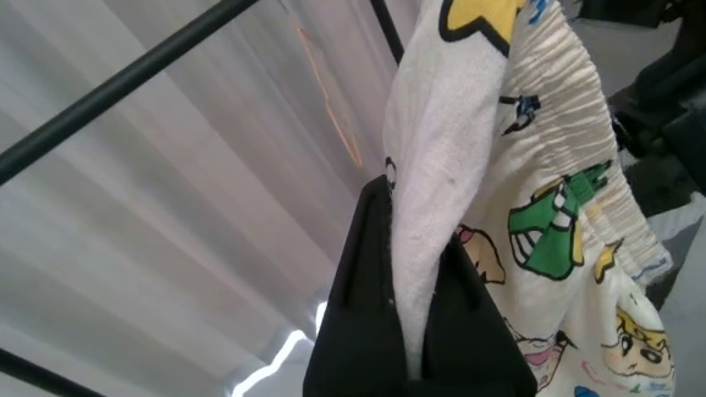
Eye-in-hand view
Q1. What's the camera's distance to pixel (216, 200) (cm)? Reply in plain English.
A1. In camera coordinates, pixel (216, 200) has a depth of 111.1 centimetres.

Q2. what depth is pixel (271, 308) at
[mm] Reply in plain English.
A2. Looking through the camera, pixel (271, 308) is about 1333 millimetres away.

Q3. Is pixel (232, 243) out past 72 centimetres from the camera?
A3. yes

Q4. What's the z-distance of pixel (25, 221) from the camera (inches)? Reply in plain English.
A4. In camera coordinates, pixel (25, 221) has a depth of 33.6 inches.

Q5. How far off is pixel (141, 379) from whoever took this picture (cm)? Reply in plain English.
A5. The distance from the camera to pixel (141, 379) is 111.7 centimetres.

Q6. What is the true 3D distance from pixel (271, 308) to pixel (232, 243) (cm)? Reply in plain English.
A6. A straight line from pixel (271, 308) to pixel (232, 243) would be 29.3 centimetres long.

